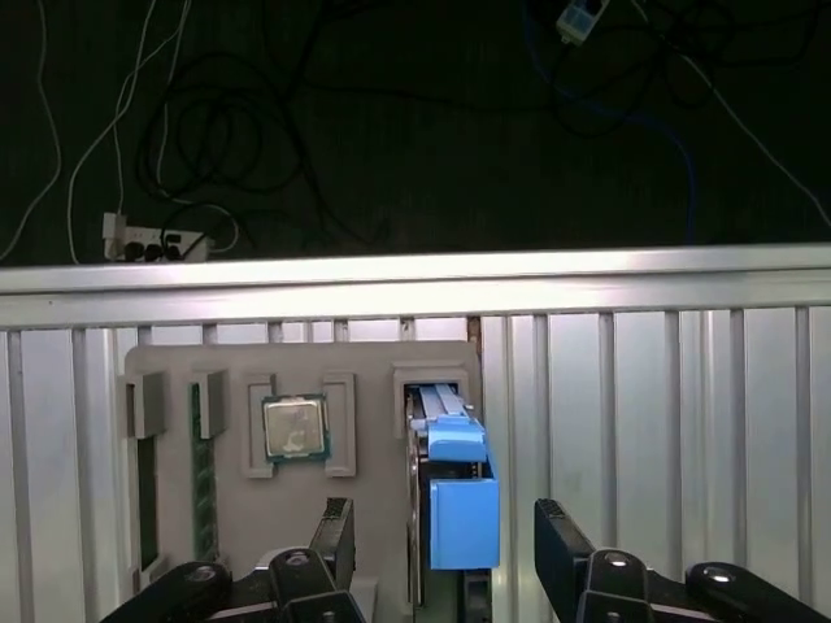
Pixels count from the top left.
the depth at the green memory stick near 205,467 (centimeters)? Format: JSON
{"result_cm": 28.8}
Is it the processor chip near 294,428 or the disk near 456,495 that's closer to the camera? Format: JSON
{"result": "disk"}
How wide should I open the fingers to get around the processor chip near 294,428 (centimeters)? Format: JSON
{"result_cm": 3.5}
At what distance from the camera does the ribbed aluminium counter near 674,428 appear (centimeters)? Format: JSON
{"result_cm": 30.9}
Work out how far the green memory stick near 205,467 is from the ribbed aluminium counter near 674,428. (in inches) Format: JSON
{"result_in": 10.9}
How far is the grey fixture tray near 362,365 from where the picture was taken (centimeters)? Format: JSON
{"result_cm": 30.0}
